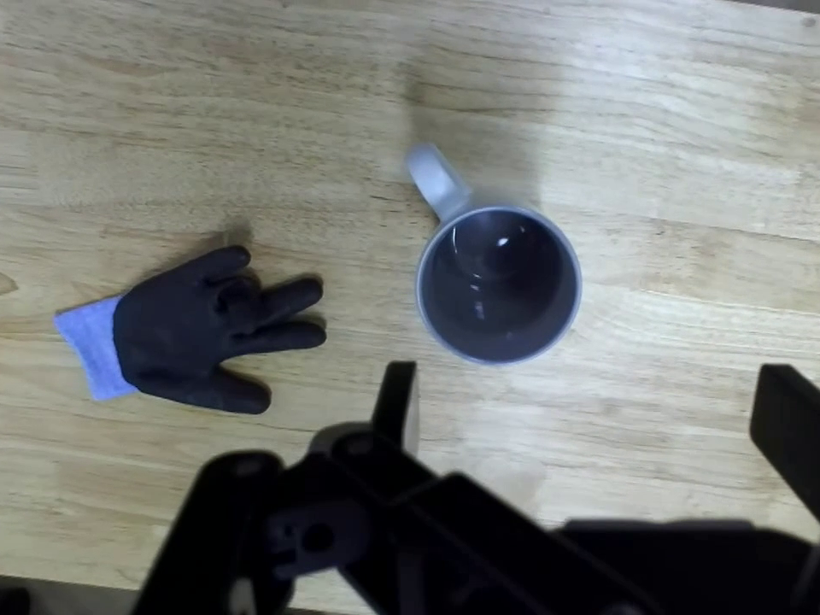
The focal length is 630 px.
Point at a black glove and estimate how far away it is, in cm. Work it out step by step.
Location: (196, 333)
Edges: (174, 268), (232, 412)
Apparent size = √((232 - 174)² + (412 - 268)²) = 155 px
True size ≈ 11.2 cm
Depth = focal length × true size / apparent size = 630 × 11.2 / 155 = 45.5 cm
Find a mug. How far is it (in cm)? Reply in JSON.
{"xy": [499, 286], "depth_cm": 41.7}
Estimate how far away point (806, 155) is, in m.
0.414
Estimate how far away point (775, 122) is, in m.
0.407
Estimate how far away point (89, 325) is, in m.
0.449
